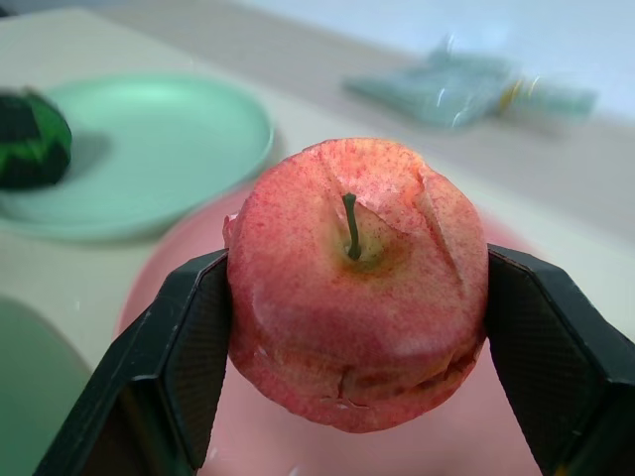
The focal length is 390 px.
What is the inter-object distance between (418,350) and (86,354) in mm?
163

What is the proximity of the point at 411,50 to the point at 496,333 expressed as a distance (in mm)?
466

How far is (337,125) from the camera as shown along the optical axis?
34.3 cm

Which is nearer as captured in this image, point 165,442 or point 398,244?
point 165,442

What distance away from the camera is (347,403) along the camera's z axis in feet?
0.25

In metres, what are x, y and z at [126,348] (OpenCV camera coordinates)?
(-0.029, 0.017, 0.061)

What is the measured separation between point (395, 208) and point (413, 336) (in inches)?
1.19

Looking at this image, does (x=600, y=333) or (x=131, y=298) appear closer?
(x=600, y=333)

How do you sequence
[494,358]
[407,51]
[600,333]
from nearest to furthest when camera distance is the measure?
1. [600,333]
2. [494,358]
3. [407,51]

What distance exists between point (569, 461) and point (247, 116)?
0.30 m

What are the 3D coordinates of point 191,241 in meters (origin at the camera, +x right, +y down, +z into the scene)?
(-0.062, 0.002, 0.203)

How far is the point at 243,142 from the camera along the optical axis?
29.7 cm

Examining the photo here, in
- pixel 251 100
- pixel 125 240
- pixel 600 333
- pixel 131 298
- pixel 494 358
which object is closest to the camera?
pixel 600 333

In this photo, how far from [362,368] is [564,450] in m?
0.04

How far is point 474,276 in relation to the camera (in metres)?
0.08

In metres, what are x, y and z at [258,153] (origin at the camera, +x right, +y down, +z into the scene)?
(-0.039, -0.061, 0.283)

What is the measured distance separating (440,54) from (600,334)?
45.9 centimetres

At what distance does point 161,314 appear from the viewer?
0.07 m

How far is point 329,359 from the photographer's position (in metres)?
0.07

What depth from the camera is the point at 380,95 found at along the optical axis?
373mm

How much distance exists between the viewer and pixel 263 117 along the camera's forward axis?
31.5 cm

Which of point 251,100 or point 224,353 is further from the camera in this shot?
point 251,100

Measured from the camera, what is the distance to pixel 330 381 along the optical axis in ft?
0.24
